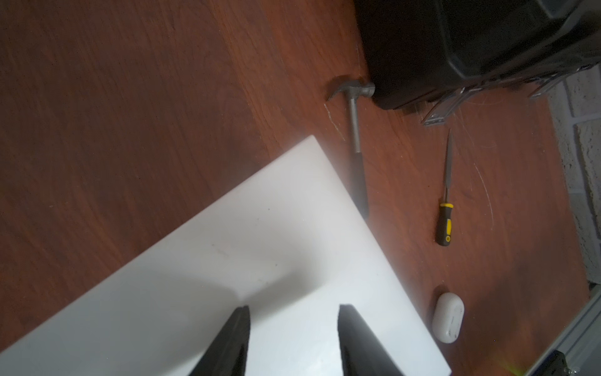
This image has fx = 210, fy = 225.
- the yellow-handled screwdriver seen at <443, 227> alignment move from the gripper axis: Right by 22.3 centimetres; down by 10.3 centimetres
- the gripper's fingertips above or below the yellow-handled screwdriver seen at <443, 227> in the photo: Below
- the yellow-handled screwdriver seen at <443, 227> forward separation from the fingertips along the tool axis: 19.8 centimetres
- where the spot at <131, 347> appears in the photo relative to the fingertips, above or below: Below
